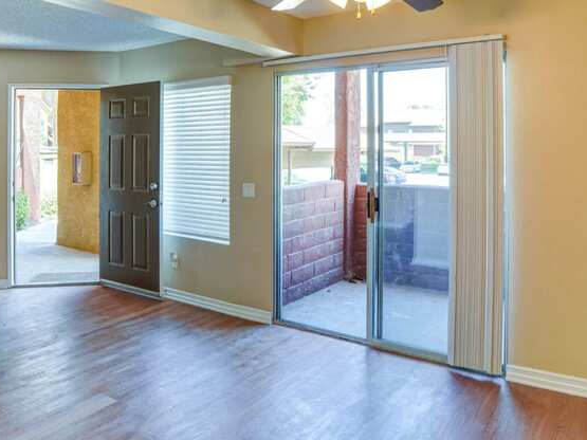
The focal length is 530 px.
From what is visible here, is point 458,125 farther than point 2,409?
Yes

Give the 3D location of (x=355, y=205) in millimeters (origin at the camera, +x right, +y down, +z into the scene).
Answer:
(684, -157, 5786)

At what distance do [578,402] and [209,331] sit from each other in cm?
250

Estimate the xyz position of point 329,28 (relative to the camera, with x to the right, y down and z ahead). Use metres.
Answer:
(0.26, -1.40, 3.84)

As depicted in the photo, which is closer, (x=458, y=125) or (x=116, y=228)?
(x=458, y=125)

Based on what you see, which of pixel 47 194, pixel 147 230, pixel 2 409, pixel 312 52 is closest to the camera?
pixel 2 409

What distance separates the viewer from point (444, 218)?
3469 millimetres

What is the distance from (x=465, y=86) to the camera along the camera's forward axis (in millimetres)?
3214

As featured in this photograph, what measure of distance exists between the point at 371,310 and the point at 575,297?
1312mm

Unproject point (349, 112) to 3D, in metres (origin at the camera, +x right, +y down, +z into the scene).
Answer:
(0.58, -1.12, 5.48)

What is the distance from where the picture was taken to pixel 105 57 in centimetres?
526

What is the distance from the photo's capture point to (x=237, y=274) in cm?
448

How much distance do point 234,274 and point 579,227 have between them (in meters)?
2.63

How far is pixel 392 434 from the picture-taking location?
2.58 meters

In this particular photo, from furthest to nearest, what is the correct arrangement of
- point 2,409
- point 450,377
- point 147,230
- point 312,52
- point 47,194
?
point 47,194
point 147,230
point 312,52
point 450,377
point 2,409

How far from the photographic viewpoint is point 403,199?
11.9ft

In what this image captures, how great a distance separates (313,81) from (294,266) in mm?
1669

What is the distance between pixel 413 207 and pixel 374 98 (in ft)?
2.63

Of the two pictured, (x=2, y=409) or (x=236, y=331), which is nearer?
(x=2, y=409)

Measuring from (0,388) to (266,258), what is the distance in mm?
2062

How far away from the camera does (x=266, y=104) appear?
420 centimetres

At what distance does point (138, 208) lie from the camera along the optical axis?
506cm

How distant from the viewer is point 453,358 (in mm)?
3391
